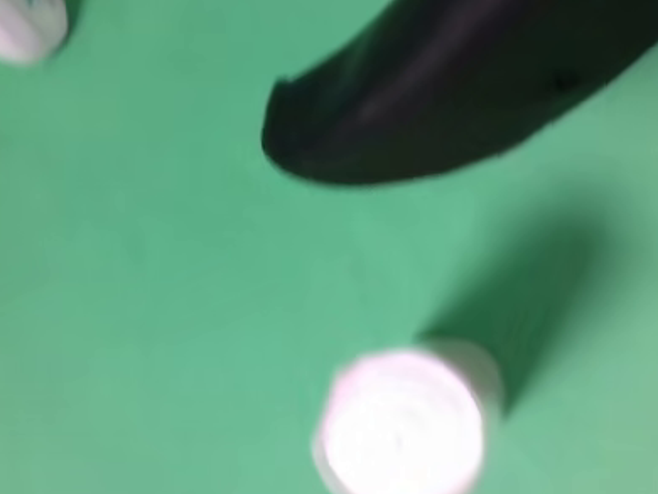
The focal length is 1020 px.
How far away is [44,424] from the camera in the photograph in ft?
1.579

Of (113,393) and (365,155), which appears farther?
(113,393)

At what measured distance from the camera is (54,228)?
48.1 cm

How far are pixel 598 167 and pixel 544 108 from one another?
17.4 centimetres

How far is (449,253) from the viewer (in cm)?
43.8

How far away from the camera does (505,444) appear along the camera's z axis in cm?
43.2

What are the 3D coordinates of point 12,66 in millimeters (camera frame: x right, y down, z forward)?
(-152, -87, 488)

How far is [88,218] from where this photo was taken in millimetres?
477

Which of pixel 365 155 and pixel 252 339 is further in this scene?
pixel 252 339

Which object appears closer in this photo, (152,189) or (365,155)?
(365,155)

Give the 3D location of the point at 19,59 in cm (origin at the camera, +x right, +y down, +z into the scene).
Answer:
(-14.4, -8.7, 47.2)

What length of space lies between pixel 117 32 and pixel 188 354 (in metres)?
0.154

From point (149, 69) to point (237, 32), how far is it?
4.5 centimetres

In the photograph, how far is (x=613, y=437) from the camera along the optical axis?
16.60 inches

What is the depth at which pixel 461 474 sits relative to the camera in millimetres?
278

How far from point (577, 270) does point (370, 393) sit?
17.0 cm

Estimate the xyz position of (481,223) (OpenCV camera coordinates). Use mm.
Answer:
(64, -10, 435)

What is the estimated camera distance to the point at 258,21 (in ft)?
1.504

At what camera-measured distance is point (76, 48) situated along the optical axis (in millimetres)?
480

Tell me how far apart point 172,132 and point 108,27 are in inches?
2.35

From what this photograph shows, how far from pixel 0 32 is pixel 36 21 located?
0.019 metres
